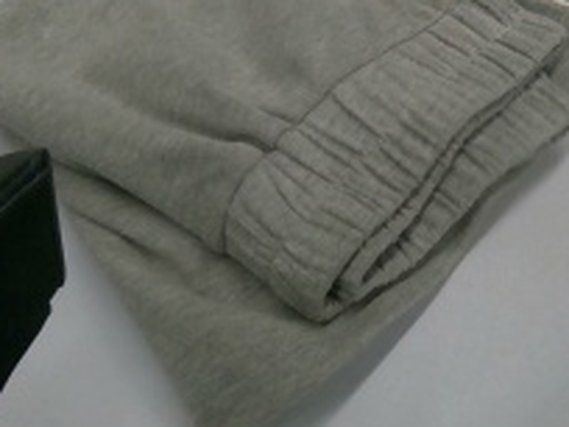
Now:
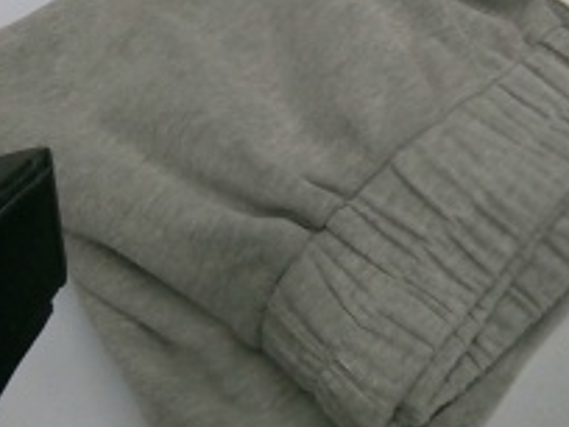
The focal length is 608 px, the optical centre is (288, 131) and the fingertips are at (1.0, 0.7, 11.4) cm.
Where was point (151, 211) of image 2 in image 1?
[128, 138]
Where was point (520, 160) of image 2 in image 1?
[440, 86]
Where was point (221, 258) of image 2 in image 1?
[188, 174]
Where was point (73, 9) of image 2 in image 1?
out of view
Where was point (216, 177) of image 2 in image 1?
[183, 112]
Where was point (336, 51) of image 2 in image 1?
[285, 6]
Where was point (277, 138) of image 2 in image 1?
[236, 80]
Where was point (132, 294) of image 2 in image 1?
[115, 212]
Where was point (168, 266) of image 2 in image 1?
[144, 184]
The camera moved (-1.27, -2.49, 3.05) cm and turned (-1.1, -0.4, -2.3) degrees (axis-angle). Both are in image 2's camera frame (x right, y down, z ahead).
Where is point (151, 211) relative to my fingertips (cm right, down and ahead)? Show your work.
In image 1: (128, 138)
Lens distortion: small
With the camera's turn undone = (128, 138) rotated by (1.1, 0.4, 2.3) degrees = (133, 120)
Shift in y = 120 − 211 = -91 px
Pixels from centre = 120 − 131 = -11 px
Depth = (focal length × move down − pixels from centre × move ahead) / shift = (608 × (-2.49) − (-11) × 3.05) / (-91) = (-1513.92 − (-33.55)) / (-91) = -1480.37 / (-91) = 16.3 cm
Right of the camera = (x − centre x) × depth / focal length = (151 − 288) × 16.3 / 608 = -3.7 cm
Down from the camera = (y − centre y) × depth / focal length = (211 − 131) × 16.3 / 608 = 2.1 cm
From the fingertips = (right, down, depth) − fingertips = (-3.7, 2.1, 16.3) − (1.0, 0.7, 11.4) = (-4.7, 1.4, 4.9) cm
Between the fingers? no
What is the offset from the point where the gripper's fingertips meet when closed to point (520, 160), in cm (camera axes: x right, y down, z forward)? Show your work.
In image 1: (440, 86)
Lens distortion: small
With the camera's turn undone = (440, 86) rotated by (1.1, 0.4, 2.3) degrees = (447, 80)
Shift in y = 80 − 160 = -80 px
Pixels from centre = 80 − 131 = -51 px
Depth = (focal length × move down − pixels from centre × move ahead) / shift = (608 × (-2.49) − (-51) × 3.05) / (-80) = (-1513.92 − (-155.55)) / (-80) = -1358.37 / (-80) = 17.0 cm
Right of the camera = (x − centre x) × depth / focal length = (520 − 288) × 17.0 / 608 = 6.5 cm
Down from the camera = (y − centre y) × depth / focal length = (160 − 131) × 17.0 / 608 = 0.8 cm
From the fingertips = (right, down, depth) − fingertips = (6.5, 0.8, 17.0) − (1.0, 0.7, 11.4) = (5.5, 0.1, 5.6) cm
Between the fingers? no
